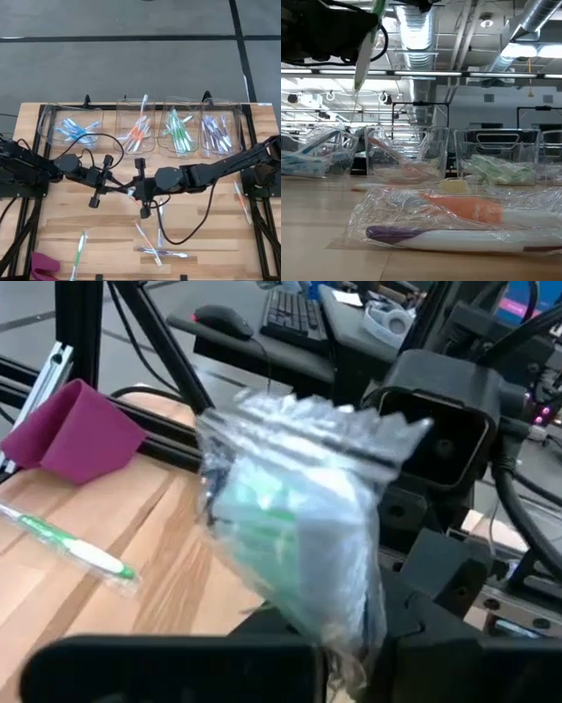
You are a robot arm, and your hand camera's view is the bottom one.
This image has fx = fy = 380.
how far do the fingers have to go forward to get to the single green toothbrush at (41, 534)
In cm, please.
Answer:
about 21.7 cm
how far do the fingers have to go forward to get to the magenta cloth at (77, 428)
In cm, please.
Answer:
about 29.7 cm
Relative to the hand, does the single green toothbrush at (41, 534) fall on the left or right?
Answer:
left
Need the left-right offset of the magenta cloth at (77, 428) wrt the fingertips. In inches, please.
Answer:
left by 9.5 in
